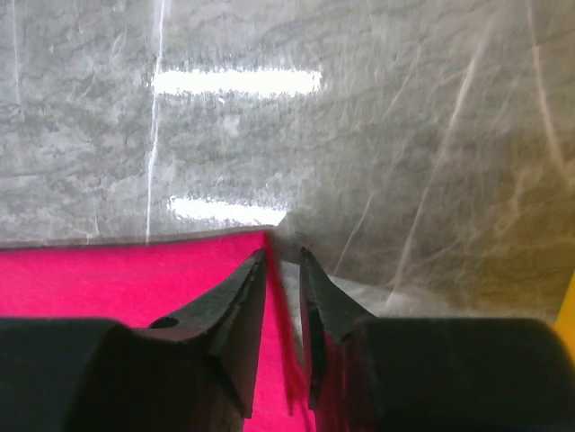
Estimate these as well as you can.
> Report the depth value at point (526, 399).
2.9 cm
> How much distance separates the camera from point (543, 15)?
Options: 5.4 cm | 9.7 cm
9.7 cm
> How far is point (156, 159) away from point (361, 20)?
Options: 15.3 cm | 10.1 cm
10.1 cm
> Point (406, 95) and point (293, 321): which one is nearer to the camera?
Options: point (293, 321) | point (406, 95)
point (406, 95)
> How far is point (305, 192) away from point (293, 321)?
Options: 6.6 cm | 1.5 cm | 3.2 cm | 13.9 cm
6.6 cm
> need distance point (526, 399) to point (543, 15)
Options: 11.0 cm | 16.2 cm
11.0 cm
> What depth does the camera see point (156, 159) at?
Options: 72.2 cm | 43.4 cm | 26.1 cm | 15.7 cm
15.7 cm
